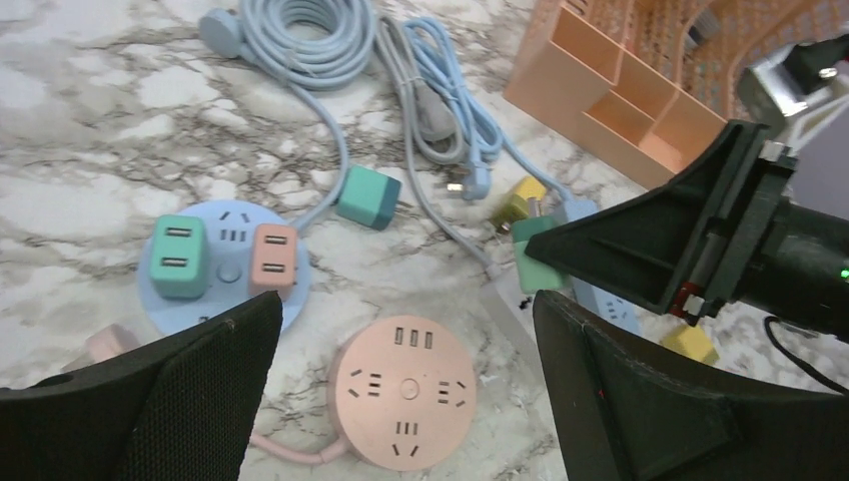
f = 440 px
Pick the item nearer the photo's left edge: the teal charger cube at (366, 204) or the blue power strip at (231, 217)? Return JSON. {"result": "the blue power strip"}
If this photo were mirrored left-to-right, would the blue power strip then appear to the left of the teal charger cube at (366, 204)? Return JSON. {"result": "no"}
